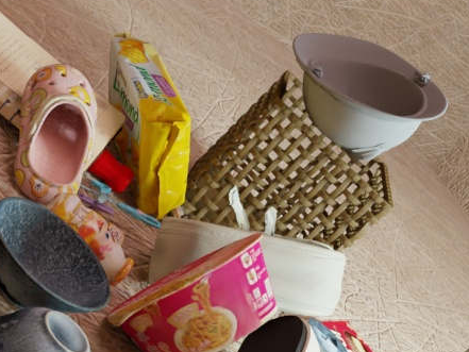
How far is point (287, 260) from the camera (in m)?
1.090
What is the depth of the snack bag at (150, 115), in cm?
129.7
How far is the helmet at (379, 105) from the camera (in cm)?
131.1
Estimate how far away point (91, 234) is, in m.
0.985
